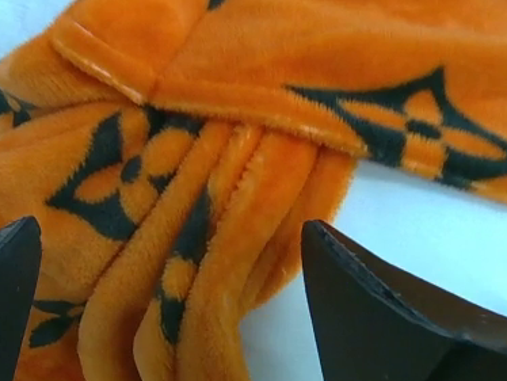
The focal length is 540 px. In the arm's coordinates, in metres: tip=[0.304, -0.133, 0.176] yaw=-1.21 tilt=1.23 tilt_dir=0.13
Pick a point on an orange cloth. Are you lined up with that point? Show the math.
Orange cloth: at (430, 30)
Spot straight below the gripper: (120, 244)
Gap right in the picture ≈ 0.083 m
Gap up in the picture ≈ 0.073 m
Picture right, in the arm's axes = (cos(yaw), sin(yaw)) = (cos(-1.21), sin(-1.21)) = (0.353, -0.936)
Picture up, in the arm's axes = (-sin(yaw), cos(yaw)) = (0.936, 0.353)
Move = gap right × picture right + gap up × picture up = 0.083 × (0.353, -0.936) + 0.073 × (0.936, 0.353) = (0.098, -0.052) m
Target = tip + move = (0.304, -0.133) + (0.098, -0.052) = (0.402, -0.185) m
Length of the move = √(0.098² + (-0.052)²) = 0.111 m
Lined up (within 0.02 m)? 0.111 ≥ 0.02, so no
